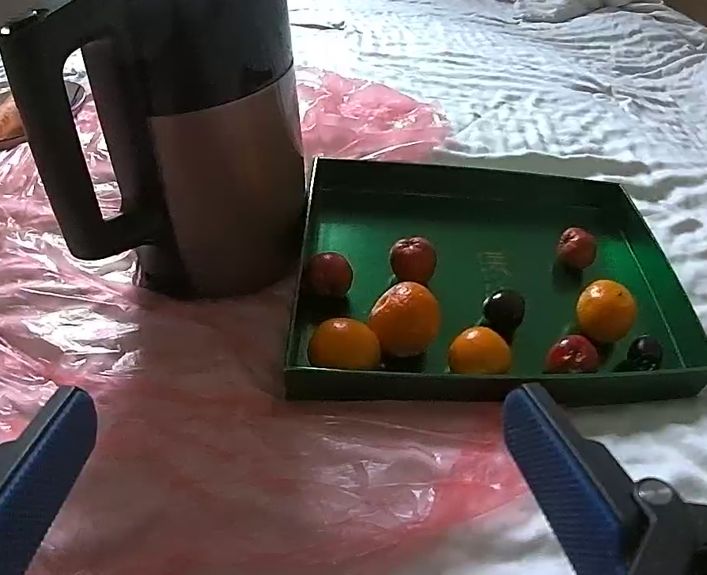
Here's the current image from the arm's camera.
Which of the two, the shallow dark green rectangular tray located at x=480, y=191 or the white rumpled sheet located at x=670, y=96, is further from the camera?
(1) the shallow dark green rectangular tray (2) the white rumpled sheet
(2) the white rumpled sheet
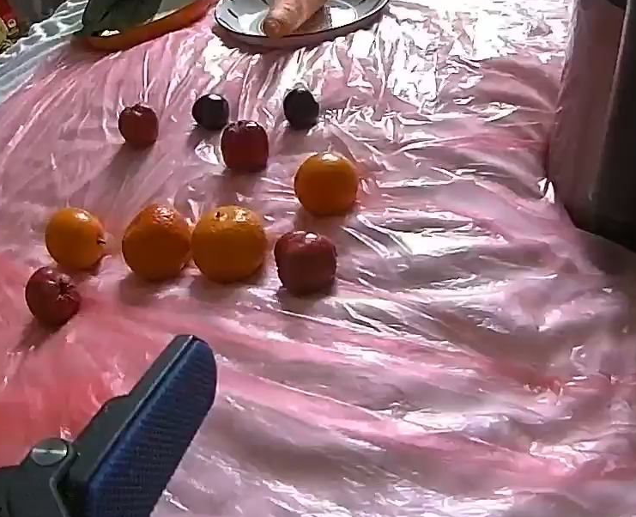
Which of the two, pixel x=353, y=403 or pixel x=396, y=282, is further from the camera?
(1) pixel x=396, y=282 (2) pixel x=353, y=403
(1) pixel x=396, y=282
